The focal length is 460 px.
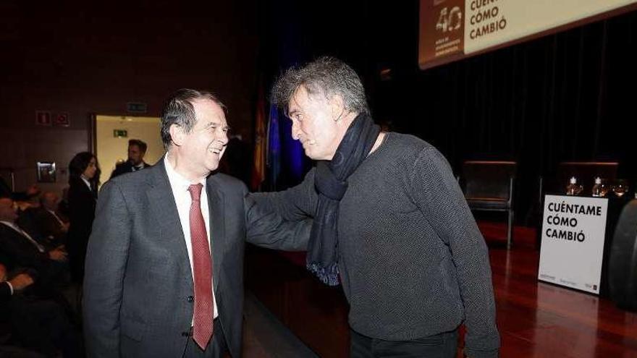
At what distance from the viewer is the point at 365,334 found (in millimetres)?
1424

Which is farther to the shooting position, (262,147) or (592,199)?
(262,147)

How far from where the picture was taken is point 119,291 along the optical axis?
1488mm

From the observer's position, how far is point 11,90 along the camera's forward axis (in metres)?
8.59

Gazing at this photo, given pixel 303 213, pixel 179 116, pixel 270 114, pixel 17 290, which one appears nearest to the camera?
pixel 179 116

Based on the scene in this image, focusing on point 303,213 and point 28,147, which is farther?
point 28,147

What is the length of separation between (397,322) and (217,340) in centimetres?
71

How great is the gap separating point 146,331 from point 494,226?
6027 millimetres

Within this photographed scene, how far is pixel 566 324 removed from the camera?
99.6 inches

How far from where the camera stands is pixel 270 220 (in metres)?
1.89

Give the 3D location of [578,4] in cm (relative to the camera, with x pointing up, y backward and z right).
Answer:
(130, -339, 193)

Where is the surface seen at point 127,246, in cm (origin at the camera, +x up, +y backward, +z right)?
(-22, -147, -62)

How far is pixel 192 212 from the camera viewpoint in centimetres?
160

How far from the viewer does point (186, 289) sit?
153 cm

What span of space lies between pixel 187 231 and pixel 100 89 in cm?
869

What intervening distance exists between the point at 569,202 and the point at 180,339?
3073 millimetres

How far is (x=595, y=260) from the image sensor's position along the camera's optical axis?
3178 mm

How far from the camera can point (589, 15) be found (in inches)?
131

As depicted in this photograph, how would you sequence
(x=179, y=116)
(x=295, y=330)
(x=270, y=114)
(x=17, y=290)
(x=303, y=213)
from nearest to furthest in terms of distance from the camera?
1. (x=179, y=116)
2. (x=303, y=213)
3. (x=17, y=290)
4. (x=295, y=330)
5. (x=270, y=114)

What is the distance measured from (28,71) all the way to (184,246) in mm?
9050

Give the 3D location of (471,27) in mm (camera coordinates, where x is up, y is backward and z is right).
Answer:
(1479, -4457, 1497)

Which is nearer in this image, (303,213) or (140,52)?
(303,213)

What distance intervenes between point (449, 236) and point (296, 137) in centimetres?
60
